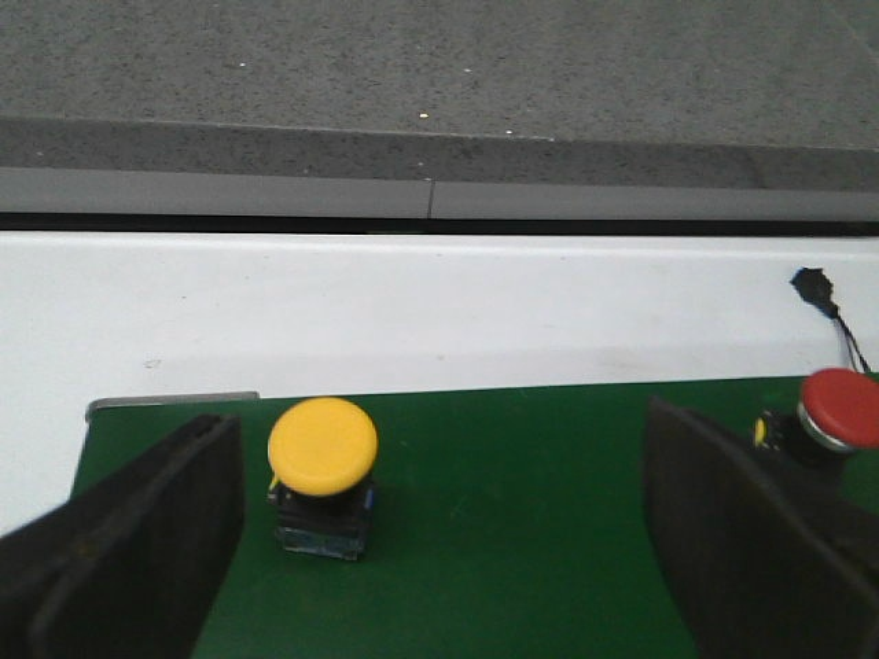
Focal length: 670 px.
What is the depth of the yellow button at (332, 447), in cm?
22.7
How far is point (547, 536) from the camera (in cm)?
30.1
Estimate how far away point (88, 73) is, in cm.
45.4
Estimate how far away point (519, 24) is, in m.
0.56
